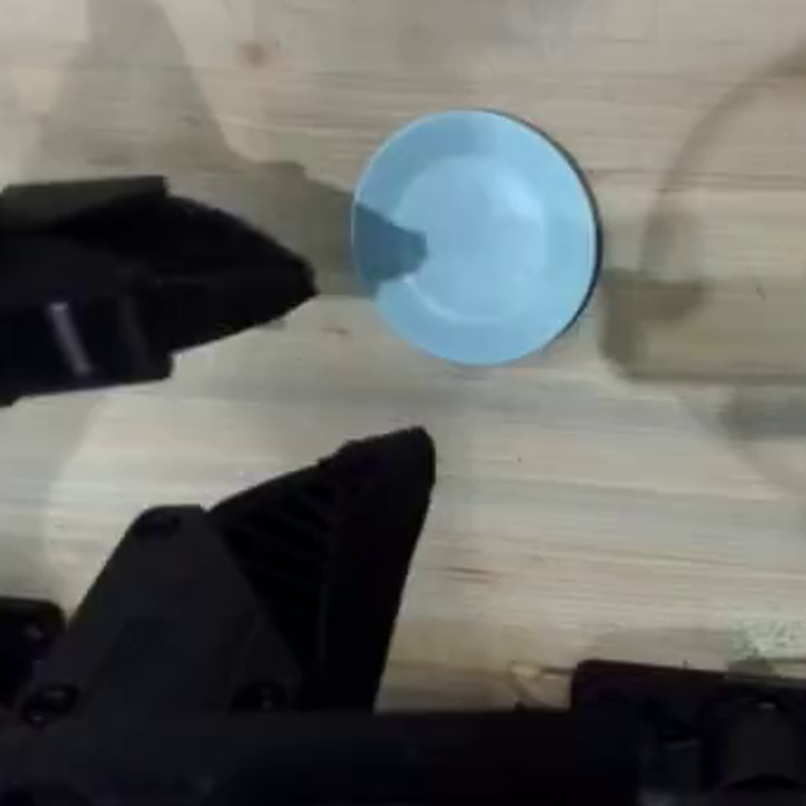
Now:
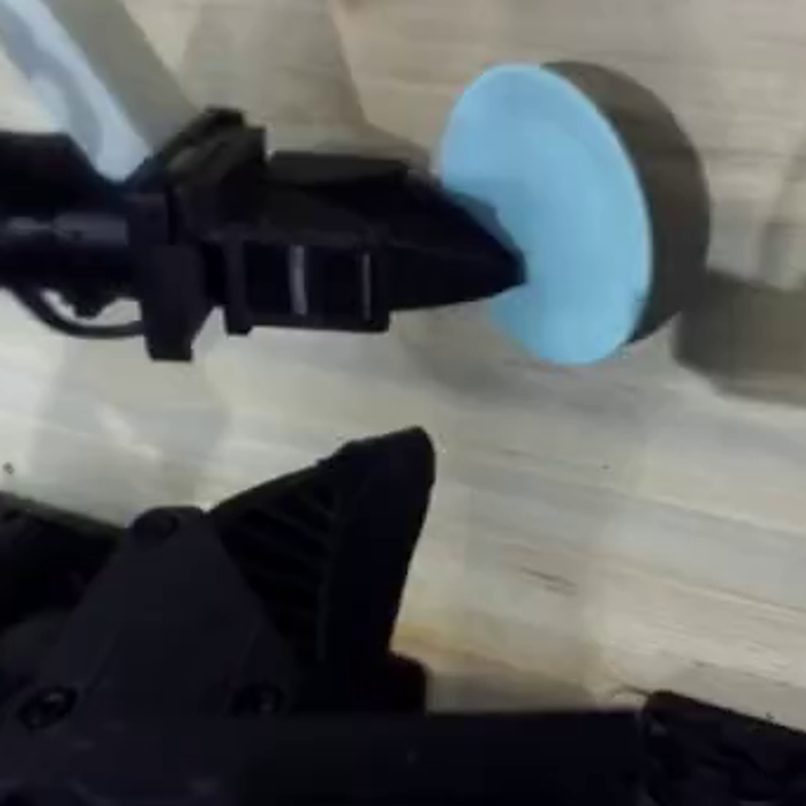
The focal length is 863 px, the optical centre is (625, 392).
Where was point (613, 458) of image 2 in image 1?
[529, 449]
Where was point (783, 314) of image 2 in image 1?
[657, 301]
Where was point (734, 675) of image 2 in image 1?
[652, 633]
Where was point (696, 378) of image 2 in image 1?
[599, 367]
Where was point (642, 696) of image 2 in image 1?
[566, 672]
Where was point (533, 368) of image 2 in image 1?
[448, 376]
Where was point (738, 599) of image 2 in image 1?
[651, 562]
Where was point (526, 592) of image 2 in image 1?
[453, 590]
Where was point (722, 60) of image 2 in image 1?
[599, 95]
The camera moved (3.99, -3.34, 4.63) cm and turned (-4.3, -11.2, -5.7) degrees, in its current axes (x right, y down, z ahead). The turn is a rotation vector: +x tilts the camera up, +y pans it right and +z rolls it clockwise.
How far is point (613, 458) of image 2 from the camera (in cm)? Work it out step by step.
Same point in image 1: (529, 449)
Lens distortion: small
Corrected for the turn = (529, 449) rotated by (4.3, 11.2, 5.7) degrees = (696, 383)
Shift in x = 696 − 613 = 83 px
Pixels from centre = 696 − 625 = 71 px
Depth = (focal length × move right − pixels from centre × move ahead) / shift = (863 × 3.99 − 71 × 4.63) / 83 = (3443.37 − 328.73) / 83 = 3114.64 / 83 = 37.5 cm
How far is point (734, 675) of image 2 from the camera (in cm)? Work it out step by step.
Same point in image 1: (652, 633)
Lens distortion: small
Corrected for the turn = (652, 633) rotated by (4.3, 11.2, 5.7) degrees = (801, 579)
Shift in y = 579 − 675 = -96 px
Pixels from centre = 579 − 392 = 187 px
Depth = (focal length × move down − pixels from centre × move ahead) / shift = (863 × (-3.34) − 187 × 4.63) / (-96) = (-2882.42 − 865.81) / (-96) = -3748.23 / (-96) = 39.0 cm
